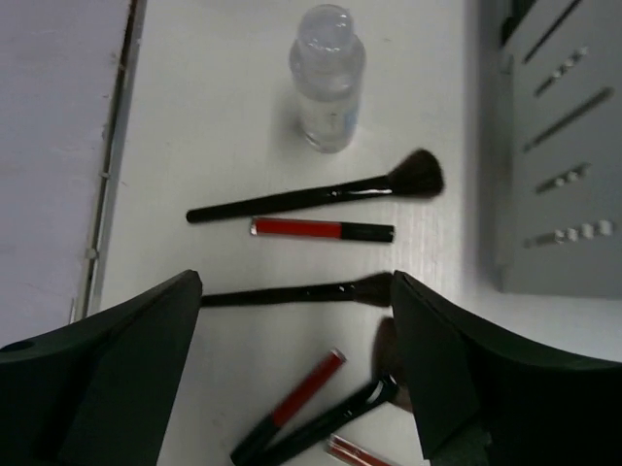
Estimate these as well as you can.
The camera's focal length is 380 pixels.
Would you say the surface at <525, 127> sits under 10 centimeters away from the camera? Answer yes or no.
No
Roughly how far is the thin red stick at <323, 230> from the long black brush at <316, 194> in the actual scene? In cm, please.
About 2.7 centimeters
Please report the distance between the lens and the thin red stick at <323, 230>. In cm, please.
About 27.4 centimeters
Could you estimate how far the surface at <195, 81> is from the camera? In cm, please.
About 30.5 centimeters
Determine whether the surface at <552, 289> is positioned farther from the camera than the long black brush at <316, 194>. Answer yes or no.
No
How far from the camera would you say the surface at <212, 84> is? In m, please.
About 0.304 meters
